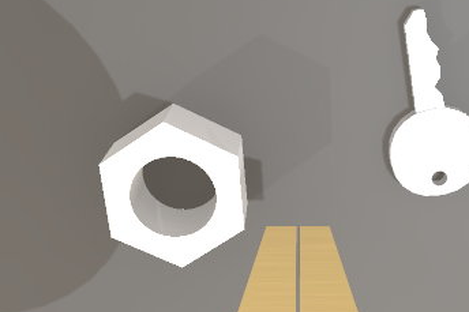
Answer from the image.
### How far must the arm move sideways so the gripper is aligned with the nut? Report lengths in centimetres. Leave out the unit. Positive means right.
-3.3

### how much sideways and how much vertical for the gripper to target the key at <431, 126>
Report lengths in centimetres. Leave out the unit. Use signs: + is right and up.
(3.3, 1.7)

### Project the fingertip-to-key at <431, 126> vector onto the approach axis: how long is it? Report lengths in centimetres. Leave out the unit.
2.8

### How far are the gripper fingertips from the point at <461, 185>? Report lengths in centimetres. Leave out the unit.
5.0

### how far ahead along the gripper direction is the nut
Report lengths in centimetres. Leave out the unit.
1.9

